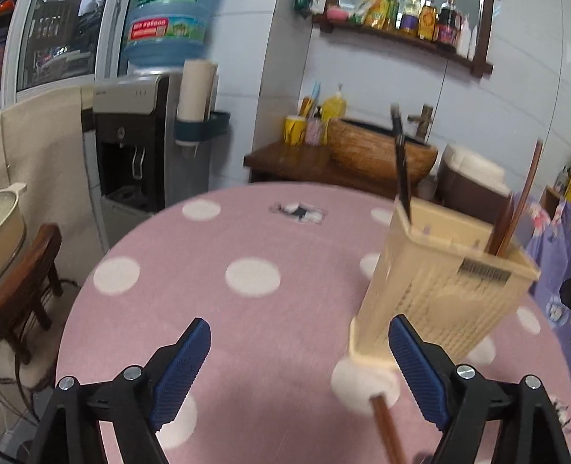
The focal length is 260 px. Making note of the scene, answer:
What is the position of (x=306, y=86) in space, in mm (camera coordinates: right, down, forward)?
(84, -650, 1030)

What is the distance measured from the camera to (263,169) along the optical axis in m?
0.777

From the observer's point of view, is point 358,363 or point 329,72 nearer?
point 358,363

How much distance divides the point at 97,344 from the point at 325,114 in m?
1.053

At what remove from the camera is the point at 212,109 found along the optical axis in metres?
0.800

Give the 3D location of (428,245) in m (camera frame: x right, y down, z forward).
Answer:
(0.094, 0.008, 0.155)

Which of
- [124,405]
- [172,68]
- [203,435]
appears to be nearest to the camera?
[124,405]

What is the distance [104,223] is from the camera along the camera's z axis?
0.826 meters

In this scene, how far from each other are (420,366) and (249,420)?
16.9 centimetres

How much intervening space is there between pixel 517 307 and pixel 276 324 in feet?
1.461

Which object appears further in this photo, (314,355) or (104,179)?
(104,179)

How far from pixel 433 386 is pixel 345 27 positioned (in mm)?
1178

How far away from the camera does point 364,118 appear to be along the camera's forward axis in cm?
101.8

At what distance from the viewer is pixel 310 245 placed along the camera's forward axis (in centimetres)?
40.8

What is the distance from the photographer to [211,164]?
913mm

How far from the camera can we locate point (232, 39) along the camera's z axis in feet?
2.190

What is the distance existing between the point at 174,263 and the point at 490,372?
44.2cm

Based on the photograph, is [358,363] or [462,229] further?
[358,363]

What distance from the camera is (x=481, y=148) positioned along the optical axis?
87.4 cm

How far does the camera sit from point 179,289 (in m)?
0.290

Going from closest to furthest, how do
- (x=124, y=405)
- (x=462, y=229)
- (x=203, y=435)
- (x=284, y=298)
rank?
1. (x=124, y=405)
2. (x=203, y=435)
3. (x=462, y=229)
4. (x=284, y=298)

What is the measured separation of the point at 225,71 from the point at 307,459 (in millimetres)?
943

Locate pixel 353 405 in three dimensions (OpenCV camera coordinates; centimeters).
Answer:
(6.1, 15.7, 19.4)
